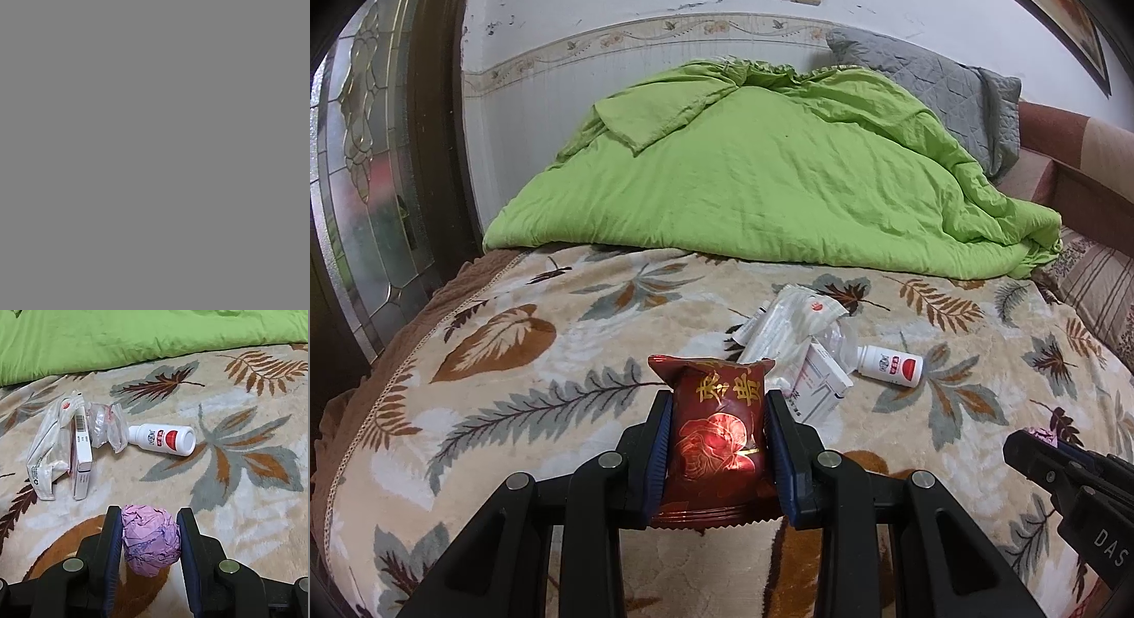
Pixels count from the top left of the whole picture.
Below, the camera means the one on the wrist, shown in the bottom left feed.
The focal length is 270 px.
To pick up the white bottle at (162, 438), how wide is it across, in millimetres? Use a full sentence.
The estimated width of the white bottle at (162, 438) is 30 millimetres.

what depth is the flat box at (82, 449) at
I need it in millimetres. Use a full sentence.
The range from the camera to the flat box at (82, 449) is 255 millimetres.

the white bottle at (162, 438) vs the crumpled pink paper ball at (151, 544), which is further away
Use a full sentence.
Between the crumpled pink paper ball at (151, 544) and the white bottle at (162, 438), the one that lies farther from the camera is the white bottle.

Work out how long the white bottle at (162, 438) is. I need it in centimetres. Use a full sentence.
Measured end to end, the white bottle at (162, 438) is approximately 7.4 centimetres.

